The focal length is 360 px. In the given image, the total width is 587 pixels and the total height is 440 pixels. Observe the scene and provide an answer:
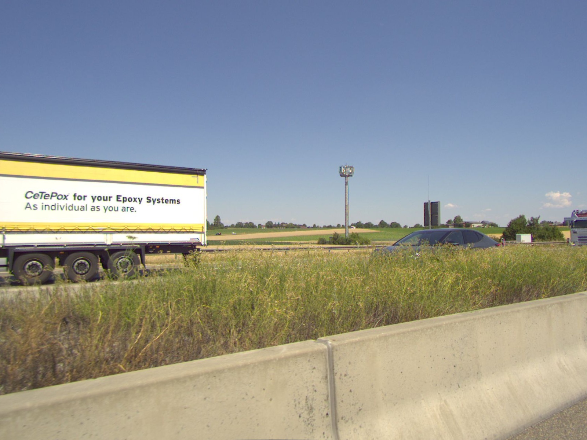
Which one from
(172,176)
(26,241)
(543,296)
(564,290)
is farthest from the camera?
(172,176)

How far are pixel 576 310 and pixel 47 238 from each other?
13.2 meters

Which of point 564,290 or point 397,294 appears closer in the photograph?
point 397,294

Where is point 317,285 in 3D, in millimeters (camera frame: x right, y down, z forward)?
(231, 608, 3493)

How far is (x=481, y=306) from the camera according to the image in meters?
3.46

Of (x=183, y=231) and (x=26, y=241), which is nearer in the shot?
(x=26, y=241)

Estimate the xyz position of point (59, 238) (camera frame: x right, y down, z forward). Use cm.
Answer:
(-751, 58, 1126)

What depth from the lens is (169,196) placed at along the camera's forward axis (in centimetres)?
1319

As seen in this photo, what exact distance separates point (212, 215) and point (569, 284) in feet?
38.6

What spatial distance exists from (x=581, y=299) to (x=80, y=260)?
12.8 meters

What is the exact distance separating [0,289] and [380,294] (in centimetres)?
1027

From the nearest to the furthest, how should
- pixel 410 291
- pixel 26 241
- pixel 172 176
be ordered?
pixel 410 291
pixel 26 241
pixel 172 176

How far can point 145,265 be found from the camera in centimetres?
357

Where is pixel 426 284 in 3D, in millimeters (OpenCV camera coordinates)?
(1132, 529, 3136)

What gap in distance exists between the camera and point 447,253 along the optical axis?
4.96 meters

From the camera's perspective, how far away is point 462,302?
10.1 feet

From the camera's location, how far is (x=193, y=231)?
1368 cm

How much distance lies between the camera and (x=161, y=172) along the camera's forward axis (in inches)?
517

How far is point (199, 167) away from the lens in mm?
13922

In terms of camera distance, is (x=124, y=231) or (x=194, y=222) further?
(x=194, y=222)

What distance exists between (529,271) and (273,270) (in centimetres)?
367

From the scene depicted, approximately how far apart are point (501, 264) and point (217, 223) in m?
11.2

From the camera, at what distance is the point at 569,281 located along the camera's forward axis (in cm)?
436
